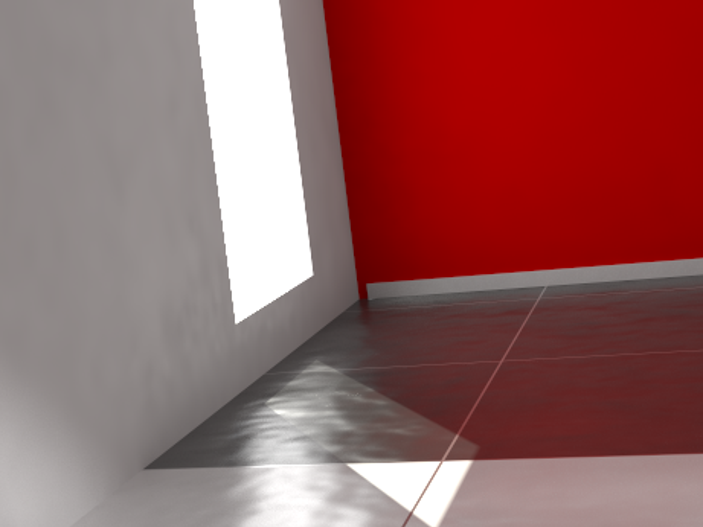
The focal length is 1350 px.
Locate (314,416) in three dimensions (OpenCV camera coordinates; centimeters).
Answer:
(-15, 61, 544)

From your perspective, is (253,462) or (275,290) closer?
(253,462)

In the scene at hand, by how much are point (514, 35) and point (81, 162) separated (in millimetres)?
3724

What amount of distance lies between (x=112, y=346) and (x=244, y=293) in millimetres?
2184

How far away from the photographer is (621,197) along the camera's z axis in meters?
7.73

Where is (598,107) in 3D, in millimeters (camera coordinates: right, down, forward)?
(1366, -873, 7675)

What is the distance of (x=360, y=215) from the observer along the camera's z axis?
810 centimetres

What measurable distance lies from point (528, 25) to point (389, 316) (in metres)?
1.82

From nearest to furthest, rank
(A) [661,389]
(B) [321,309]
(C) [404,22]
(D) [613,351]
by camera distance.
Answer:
(A) [661,389]
(D) [613,351]
(B) [321,309]
(C) [404,22]

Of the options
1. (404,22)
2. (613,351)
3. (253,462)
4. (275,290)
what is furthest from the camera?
(404,22)

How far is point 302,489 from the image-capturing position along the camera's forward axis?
4.49 m

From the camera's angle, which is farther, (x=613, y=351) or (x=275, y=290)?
(x=275, y=290)

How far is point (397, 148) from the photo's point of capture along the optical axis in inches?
314

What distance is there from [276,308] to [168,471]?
185 centimetres

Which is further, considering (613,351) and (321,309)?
(321,309)

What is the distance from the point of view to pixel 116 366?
4781 millimetres

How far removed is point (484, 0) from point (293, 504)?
13.7 ft

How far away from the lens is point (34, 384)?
4.18 meters

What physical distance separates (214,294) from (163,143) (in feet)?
2.50

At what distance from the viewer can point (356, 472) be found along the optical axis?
4619mm

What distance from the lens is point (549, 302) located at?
737cm

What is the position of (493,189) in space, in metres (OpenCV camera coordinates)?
(0.81, -0.43, 7.89)

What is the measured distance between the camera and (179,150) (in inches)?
218
